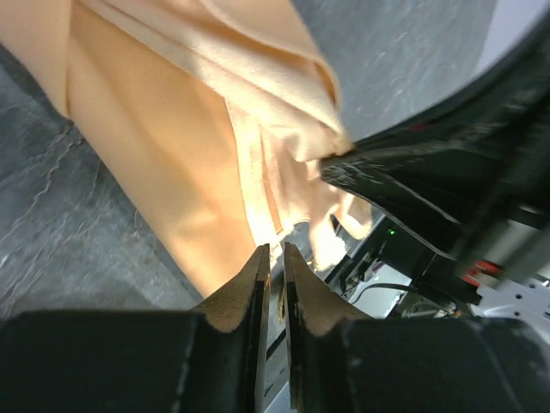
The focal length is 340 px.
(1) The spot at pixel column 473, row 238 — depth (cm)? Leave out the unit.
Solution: 13.8
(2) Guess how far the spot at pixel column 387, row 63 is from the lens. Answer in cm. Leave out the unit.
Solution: 27.4
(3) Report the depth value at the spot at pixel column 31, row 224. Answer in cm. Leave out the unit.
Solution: 12.3
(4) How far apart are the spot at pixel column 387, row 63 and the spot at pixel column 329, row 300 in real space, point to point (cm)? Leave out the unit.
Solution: 24.7
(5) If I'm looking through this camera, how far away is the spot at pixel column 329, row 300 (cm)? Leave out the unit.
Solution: 8.6
